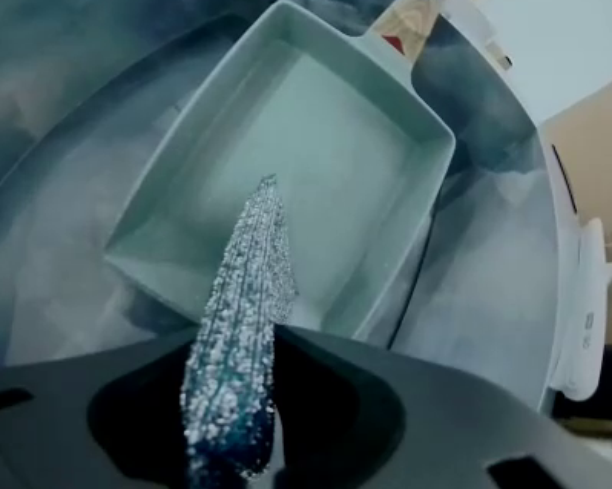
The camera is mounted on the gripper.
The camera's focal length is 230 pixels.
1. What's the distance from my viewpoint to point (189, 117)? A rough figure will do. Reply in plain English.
10cm from the camera.
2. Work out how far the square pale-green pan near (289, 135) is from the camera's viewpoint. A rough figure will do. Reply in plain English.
About 15cm from the camera.
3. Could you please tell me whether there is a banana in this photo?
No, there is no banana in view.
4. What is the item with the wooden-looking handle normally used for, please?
Cooking or frying food.
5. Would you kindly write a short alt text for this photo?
A gripper holds a glittery, silvery-blue item over a pale-green square pan on a grey surface.
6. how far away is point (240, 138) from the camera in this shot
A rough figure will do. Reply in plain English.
Roughly 14cm from the viewpoint.
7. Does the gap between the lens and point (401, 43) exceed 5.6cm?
yes
